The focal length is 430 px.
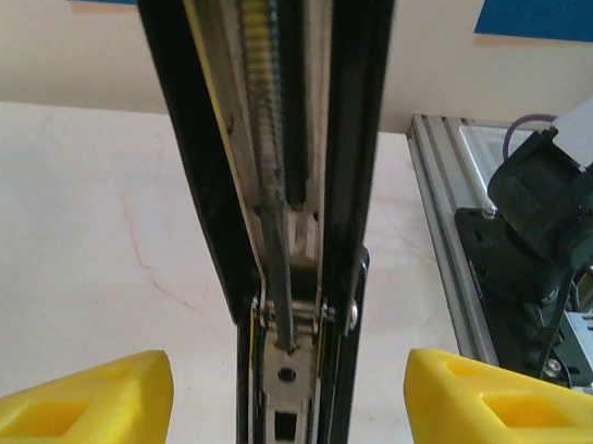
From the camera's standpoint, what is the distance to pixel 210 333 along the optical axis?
356 millimetres

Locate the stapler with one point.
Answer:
(303, 224)

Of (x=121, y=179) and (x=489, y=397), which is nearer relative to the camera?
(x=489, y=397)

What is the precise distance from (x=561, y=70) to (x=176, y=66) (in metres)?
0.678

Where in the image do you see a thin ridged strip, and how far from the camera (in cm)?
[257,61], 5.5 cm

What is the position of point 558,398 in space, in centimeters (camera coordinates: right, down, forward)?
(4.2, 2.8, 7.0)

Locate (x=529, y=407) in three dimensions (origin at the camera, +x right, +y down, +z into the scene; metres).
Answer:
(0.039, 0.031, 0.072)

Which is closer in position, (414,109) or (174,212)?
(174,212)

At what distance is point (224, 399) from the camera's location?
12.54 inches

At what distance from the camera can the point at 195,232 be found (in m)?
0.437

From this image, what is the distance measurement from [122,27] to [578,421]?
25.55 inches

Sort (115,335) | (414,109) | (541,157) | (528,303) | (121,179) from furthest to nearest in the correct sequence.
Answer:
1. (414,109)
2. (121,179)
3. (528,303)
4. (115,335)
5. (541,157)

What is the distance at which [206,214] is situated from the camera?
77mm

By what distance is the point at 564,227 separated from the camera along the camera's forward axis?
309mm

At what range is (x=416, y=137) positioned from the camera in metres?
0.617

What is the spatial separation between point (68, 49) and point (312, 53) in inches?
26.42

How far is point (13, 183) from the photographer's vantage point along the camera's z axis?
1.537 ft

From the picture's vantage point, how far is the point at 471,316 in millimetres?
386

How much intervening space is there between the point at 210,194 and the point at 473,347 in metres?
0.353
